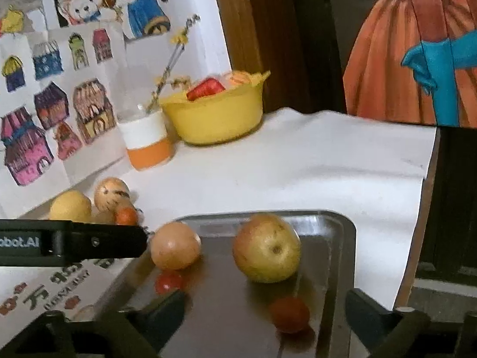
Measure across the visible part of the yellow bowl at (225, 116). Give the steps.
Real span ≈ 16.7 cm
Edges: (173, 124), (262, 102)
Span in pixels = √((262 - 173)² + (124 - 102)²) = 92 px
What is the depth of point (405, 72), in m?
0.706
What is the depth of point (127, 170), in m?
0.569
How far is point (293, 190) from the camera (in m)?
0.385
